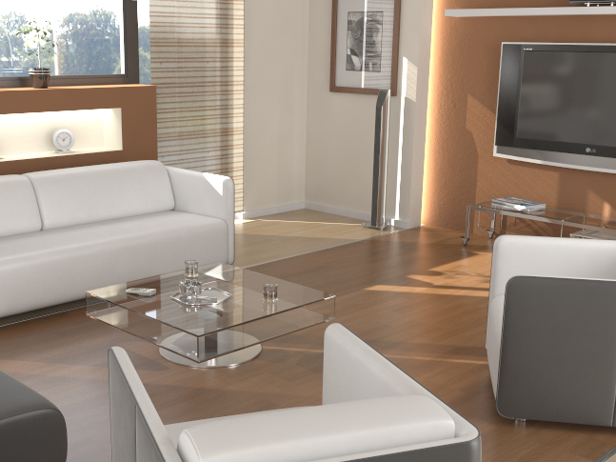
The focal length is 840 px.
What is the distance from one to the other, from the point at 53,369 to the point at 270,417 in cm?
237

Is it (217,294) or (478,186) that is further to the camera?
(478,186)

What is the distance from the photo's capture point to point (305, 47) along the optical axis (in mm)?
7740

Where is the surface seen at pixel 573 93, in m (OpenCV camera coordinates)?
(1.93, -1.00, 6.28)

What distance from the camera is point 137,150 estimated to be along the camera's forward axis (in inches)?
254

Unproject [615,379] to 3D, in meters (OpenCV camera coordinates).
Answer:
(1.22, 0.59, 3.41)

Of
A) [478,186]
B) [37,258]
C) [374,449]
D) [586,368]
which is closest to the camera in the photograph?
[374,449]

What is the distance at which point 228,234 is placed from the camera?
5673mm

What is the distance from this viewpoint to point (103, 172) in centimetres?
563

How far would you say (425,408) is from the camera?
2.03m

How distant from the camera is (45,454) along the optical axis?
2.86 m

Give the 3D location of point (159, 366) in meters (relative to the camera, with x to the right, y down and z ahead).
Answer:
(-0.73, 0.66, 4.08)

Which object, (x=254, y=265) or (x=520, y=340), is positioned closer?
(x=520, y=340)

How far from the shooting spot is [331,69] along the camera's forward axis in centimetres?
758

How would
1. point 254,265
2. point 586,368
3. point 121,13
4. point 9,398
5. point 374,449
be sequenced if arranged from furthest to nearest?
point 121,13 > point 254,265 > point 586,368 > point 9,398 > point 374,449

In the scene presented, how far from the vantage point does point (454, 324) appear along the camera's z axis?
4.82 m

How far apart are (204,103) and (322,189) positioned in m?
1.52

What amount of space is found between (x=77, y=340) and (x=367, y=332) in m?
1.56

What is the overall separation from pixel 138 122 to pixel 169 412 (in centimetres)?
334

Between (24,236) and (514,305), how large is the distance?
3063 millimetres

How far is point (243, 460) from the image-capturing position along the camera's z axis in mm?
1803

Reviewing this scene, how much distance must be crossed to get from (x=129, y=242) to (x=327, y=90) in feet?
10.5

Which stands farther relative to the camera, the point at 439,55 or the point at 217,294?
the point at 439,55
